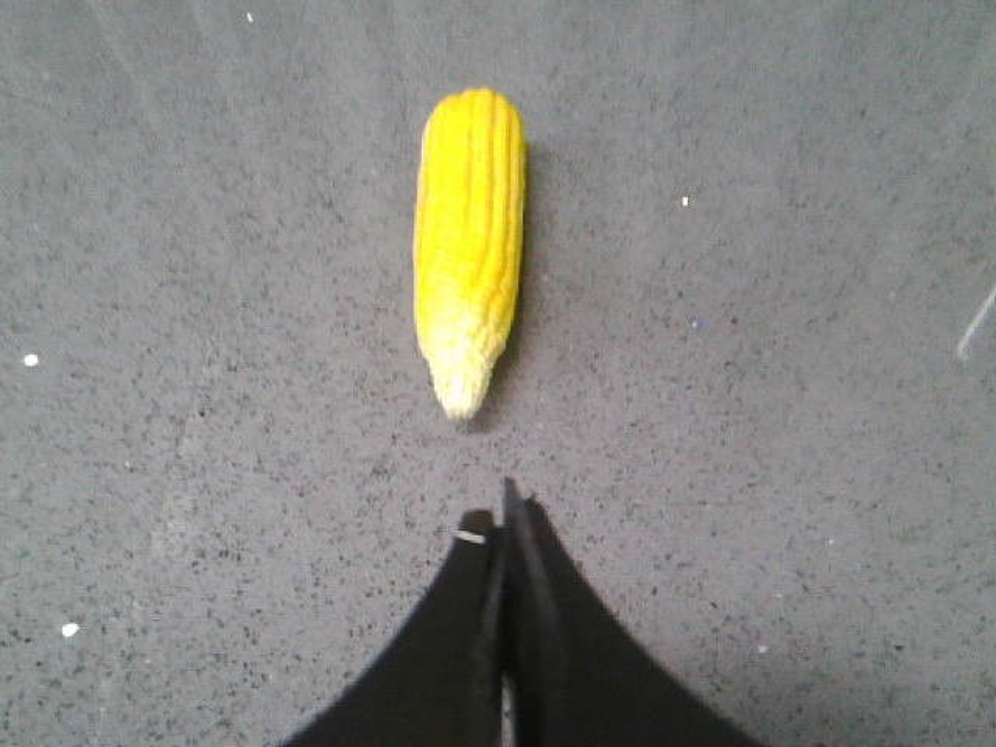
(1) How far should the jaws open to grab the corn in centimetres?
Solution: 4.6
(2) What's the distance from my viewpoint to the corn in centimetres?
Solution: 34.2
